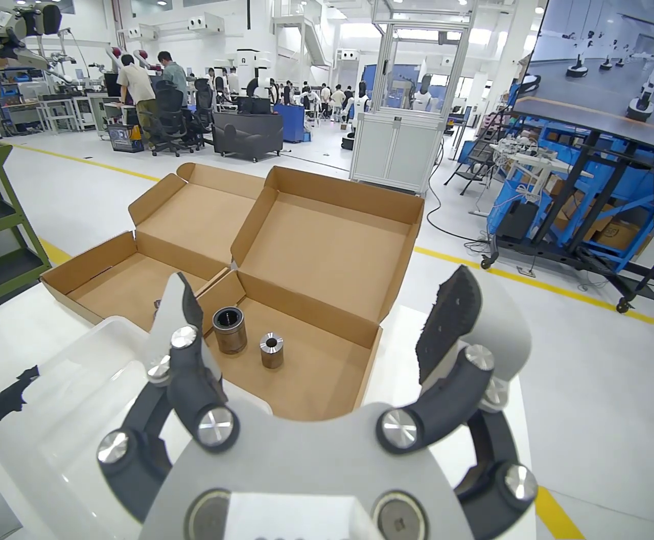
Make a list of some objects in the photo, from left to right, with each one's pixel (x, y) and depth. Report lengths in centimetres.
1. black office chair: [166, 129]; 317.0 cm
2. open cardboard box: [188, 221]; 60.8 cm
3. black office chair: [200, 122]; 343.9 cm
4. metal cylinder: [229, 328]; 38.7 cm
5. metal cylinder: [271, 344]; 40.2 cm
6. blue box: [293, 116]; 407.3 cm
7. open cardboard box: [322, 261]; 47.4 cm

